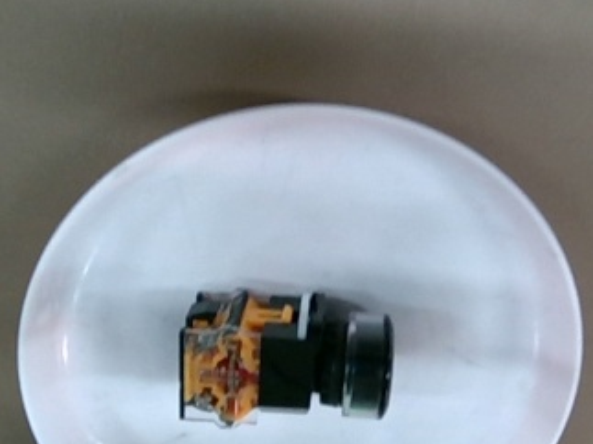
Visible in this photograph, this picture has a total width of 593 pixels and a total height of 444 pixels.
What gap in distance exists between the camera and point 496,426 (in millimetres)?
259

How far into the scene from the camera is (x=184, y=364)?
228mm

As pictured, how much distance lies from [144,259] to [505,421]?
14.3 centimetres

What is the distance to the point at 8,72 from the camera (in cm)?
22.4

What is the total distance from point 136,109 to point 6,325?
8.9 cm

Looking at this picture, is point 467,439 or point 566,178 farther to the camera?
point 467,439

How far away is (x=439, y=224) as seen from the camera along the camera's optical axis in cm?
23.5

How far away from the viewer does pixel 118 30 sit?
0.719 feet

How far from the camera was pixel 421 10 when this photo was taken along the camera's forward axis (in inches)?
8.50

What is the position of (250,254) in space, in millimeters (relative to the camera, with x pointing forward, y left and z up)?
(242, 15, -11)

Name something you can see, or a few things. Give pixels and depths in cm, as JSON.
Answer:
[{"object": "orange switch", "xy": [283, 360], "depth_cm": 22.4}]

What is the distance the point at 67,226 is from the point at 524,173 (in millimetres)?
146

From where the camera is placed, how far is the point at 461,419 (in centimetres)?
26.3

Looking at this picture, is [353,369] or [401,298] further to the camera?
[401,298]

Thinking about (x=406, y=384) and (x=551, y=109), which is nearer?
(x=551, y=109)

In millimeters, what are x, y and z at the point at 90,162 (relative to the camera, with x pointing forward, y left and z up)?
(233, 64, 19)

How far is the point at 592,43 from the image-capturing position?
0.218 meters

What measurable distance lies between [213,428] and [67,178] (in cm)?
10.3
